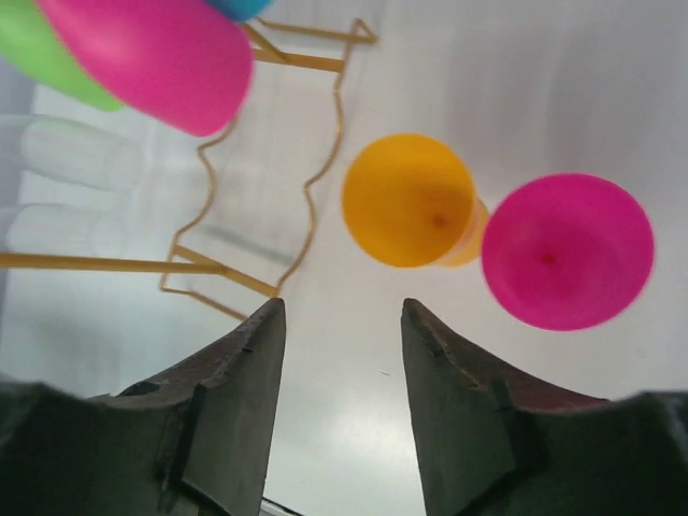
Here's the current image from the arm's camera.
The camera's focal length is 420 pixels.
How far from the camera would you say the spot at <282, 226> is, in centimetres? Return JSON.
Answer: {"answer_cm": 48.1}
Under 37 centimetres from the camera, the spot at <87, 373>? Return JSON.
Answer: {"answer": false}
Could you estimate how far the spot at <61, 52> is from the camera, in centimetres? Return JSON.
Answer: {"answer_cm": 28.5}
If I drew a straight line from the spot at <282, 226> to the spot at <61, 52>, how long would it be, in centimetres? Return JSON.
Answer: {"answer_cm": 25.3}
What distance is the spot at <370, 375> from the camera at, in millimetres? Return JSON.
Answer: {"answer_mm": 432}
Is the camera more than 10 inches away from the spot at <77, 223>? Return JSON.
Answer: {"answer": true}
